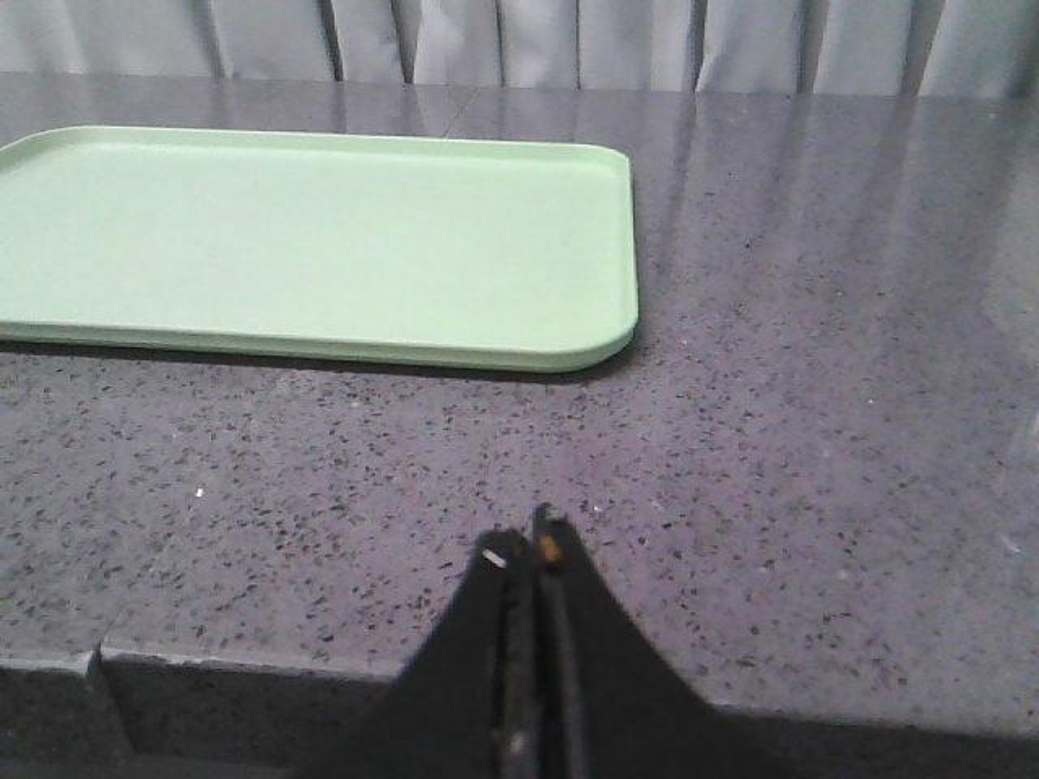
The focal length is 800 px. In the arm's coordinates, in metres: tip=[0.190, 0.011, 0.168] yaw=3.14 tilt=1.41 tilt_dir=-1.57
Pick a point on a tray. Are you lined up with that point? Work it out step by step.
Tray: pixel (297, 244)
Where the gripper would land if it went straight down: below the picture
Gap right in the picture ≈ -0.108 m
Gap up in the picture ≈ 0.276 m
Picture right, in the arm's axes = (cos(yaw), sin(yaw)) = (cos(3.14), sin(3.14)) = (-1.000, 0.002)
Picture up, in the arm's axes = (-sin(yaw), cos(yaw)) = (-0.002, -1.000)
Move = gap right * picture right + gap up * picture up = -0.108 * (-1.000, 0.002) + 0.276 * (-0.002, -1.000) = (0.107, -0.276) m
New position = tip + move = (0.190, 0.011) + (0.107, -0.276) = (0.297, -0.265) m
Distance to move = sqrt(0.107^2 + (-0.276)^2) = 0.296 m
Lined up (within 0.02 m)? 0.296 >= 0.02, so no
